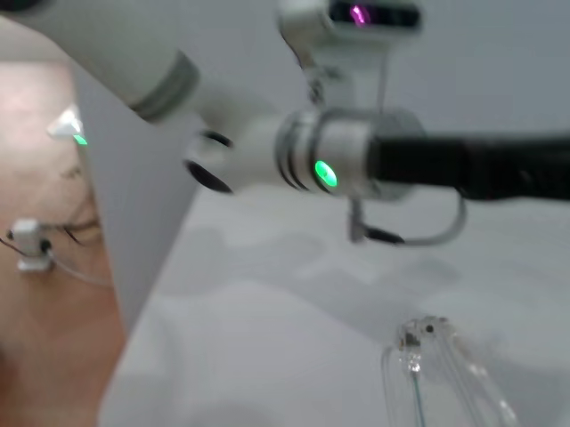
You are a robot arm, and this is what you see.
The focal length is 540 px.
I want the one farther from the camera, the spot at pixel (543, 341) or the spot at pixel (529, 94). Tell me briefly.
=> Probably the spot at pixel (529, 94).
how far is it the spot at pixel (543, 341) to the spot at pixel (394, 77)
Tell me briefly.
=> About 32.4 centimeters.
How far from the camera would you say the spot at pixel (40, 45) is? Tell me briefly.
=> 317.9 centimeters.
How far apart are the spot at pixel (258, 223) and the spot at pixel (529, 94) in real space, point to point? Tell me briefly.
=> Just about 34.5 centimeters.
